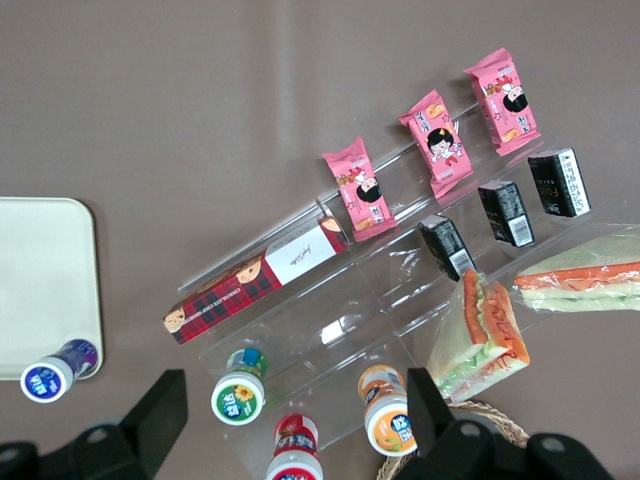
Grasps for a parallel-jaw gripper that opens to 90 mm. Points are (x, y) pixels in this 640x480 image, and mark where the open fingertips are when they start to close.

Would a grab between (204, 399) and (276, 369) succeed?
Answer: Yes

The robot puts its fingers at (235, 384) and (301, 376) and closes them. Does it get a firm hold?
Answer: No

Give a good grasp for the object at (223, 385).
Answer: [[208, 391], [274, 381]]

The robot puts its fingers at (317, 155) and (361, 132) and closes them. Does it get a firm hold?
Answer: No

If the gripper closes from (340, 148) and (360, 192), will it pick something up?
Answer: No

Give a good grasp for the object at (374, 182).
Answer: [[329, 186], [375, 168]]

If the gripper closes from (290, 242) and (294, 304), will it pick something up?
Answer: No

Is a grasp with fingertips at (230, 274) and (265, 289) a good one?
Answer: No

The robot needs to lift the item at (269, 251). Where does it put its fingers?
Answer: [[243, 253], [272, 297]]

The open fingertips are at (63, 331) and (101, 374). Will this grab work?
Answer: No

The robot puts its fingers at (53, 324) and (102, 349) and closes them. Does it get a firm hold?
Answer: No

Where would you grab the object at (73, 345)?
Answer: [[39, 350], [78, 391]]

